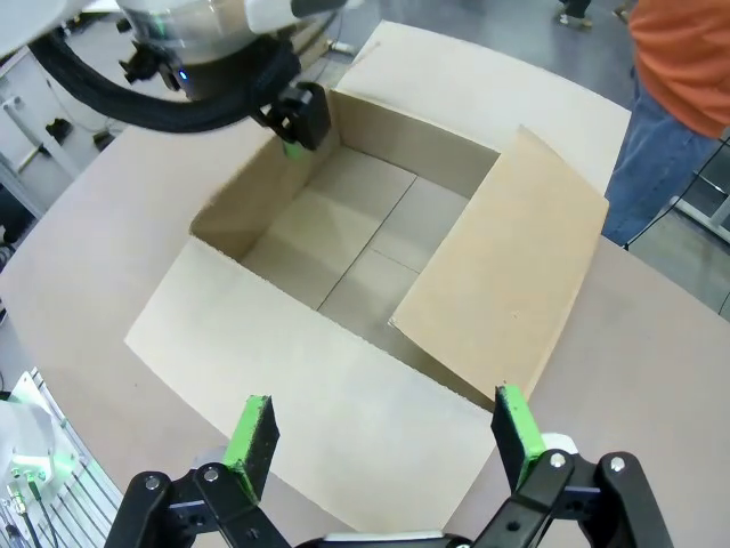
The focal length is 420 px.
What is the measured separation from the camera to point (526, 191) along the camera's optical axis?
0.304 m

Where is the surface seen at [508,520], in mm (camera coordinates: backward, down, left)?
(-71, 47, -30)

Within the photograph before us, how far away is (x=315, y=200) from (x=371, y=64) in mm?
170

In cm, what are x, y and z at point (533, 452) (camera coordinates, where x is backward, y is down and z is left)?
(-9.5, 4.3, -4.5)

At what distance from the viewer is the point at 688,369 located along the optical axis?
322 millimetres

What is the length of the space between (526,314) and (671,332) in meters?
0.213

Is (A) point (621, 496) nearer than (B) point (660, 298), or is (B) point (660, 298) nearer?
(A) point (621, 496)

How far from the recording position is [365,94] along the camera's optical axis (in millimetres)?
414

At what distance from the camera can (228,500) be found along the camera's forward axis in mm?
83

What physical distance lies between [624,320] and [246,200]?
407 mm

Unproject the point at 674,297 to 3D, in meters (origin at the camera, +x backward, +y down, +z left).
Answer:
(-0.355, 0.011, -0.338)

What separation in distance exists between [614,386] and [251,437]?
0.361 metres

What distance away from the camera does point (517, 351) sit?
27.4 cm

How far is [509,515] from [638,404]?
35.1cm

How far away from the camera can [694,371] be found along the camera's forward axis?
31.9 centimetres

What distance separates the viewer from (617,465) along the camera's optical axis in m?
0.083

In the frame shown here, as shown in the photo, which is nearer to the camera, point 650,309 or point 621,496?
point 621,496

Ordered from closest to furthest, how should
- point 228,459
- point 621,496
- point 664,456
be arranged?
1. point 621,496
2. point 228,459
3. point 664,456

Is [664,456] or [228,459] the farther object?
[664,456]

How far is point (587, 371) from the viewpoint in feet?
1.158

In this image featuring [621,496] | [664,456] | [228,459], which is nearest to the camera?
[621,496]

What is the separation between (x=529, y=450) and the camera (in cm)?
9.6

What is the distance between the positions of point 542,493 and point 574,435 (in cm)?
31.0
